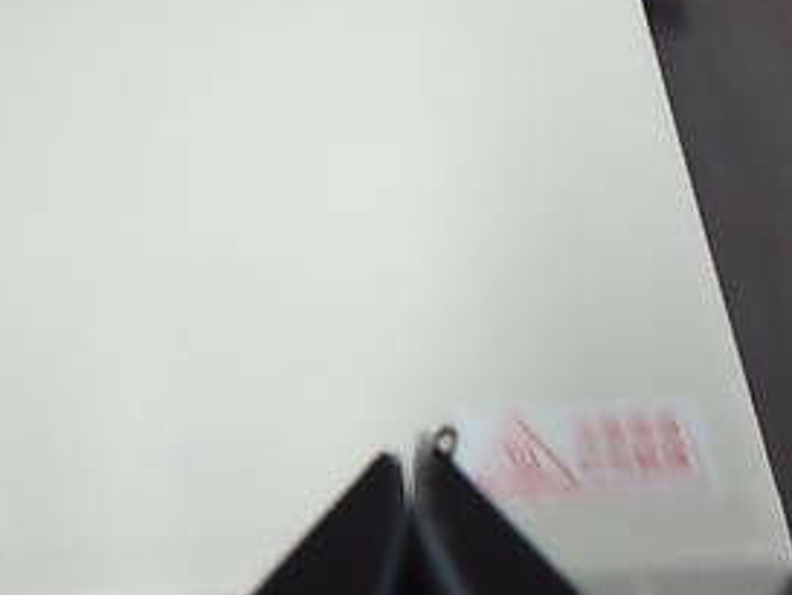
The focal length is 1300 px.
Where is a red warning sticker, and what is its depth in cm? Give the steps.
Position in the image: (601, 445)
Edge pixels: (581, 405), (587, 492)
Apparent size = √((587 − 581)² + (492 − 405)²) = 87 px
True size ≈ 2.0 cm
Depth = focal length × true size / apparent size = 1300 × 2.0 / 87 = 29.9 cm
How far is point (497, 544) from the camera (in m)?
0.108
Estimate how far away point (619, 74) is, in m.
0.356
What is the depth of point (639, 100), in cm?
35.0
